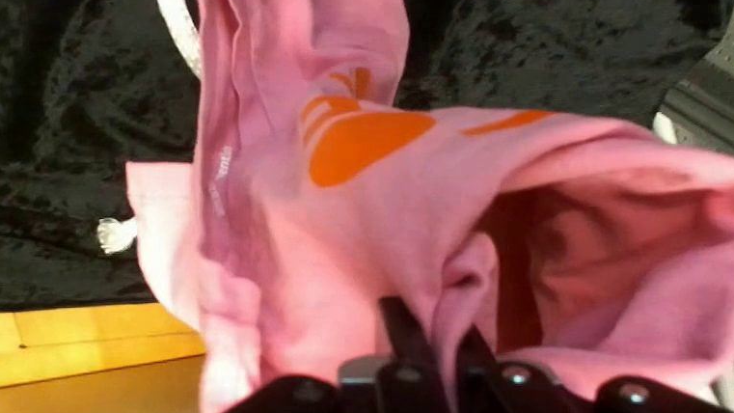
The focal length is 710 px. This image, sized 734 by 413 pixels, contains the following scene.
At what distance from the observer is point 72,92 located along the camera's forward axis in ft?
1.32

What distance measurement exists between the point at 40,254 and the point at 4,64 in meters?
0.14

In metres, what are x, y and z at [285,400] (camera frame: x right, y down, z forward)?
(-0.014, 0.032, 0.115)

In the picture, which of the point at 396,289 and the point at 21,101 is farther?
the point at 21,101

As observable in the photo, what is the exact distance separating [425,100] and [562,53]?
0.09 metres

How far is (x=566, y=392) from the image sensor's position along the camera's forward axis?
0.419 ft

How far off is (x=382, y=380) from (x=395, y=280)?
4.4cm

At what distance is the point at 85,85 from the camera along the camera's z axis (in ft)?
1.32

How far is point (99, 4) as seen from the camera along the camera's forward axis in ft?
1.23

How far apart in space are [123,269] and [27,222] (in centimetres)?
7.2

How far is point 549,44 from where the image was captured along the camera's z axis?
0.46m

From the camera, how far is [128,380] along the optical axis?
54.8 cm

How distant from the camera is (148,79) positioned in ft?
1.34

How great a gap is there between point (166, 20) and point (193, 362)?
29.2cm

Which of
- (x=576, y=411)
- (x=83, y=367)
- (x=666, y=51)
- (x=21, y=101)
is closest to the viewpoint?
(x=576, y=411)

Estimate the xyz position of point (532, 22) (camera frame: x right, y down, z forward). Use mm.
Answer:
(98, -109, 443)

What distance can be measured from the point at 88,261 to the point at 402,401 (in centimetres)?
41.1

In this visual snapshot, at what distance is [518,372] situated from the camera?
0.13 m

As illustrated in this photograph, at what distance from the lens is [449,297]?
0.500ft

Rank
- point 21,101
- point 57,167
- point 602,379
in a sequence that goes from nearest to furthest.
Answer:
point 602,379 < point 21,101 < point 57,167

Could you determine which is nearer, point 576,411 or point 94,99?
point 576,411

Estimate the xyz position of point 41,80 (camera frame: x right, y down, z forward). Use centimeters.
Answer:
(-18.7, -7.3, 39.5)

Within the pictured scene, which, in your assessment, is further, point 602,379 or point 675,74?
point 675,74
